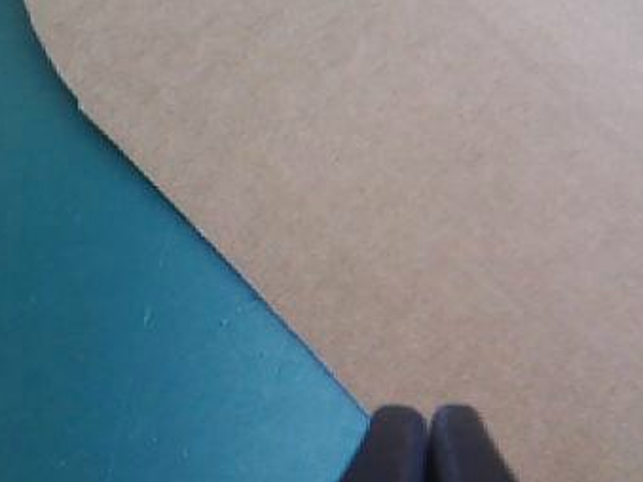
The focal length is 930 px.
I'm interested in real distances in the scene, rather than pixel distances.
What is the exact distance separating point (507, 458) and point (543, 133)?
0.092m

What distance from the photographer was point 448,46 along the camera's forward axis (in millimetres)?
278

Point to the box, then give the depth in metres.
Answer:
(607, 198), 0.255 metres

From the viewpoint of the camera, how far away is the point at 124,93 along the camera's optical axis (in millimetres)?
284

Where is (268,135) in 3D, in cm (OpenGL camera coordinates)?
(-1.5, 3.0, -27.2)

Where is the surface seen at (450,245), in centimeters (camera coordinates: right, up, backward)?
(3.6, -0.1, -25.6)

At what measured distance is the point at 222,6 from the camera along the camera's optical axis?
28.8cm

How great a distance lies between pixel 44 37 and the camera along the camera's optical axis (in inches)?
11.60

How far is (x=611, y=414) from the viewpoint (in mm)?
236

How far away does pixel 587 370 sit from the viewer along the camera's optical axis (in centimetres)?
24.1

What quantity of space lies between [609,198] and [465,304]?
51 mm

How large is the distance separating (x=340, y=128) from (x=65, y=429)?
0.363 ft

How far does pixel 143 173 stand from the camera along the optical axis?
0.278m

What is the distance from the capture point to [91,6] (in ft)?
0.967

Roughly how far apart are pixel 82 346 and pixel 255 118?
7.9 centimetres
